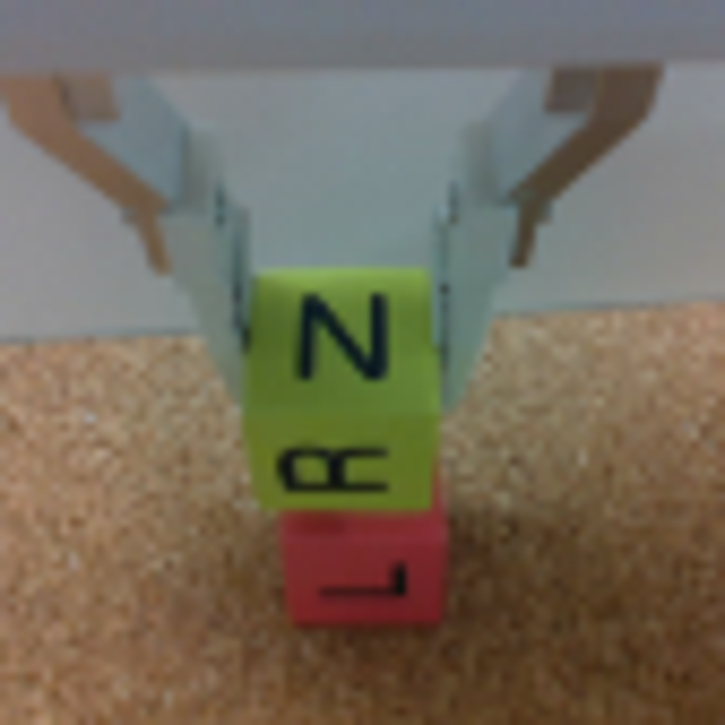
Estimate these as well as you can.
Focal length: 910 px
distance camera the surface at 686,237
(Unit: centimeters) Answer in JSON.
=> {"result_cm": 27.1}
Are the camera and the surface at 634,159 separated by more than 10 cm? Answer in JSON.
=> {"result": true}
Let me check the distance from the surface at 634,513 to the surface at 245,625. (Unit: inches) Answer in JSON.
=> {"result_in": 3.8}
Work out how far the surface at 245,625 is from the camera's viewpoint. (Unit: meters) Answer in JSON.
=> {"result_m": 0.201}
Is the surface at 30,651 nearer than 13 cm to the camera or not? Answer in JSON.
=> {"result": false}
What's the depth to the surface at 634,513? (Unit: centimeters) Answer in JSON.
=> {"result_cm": 22.3}
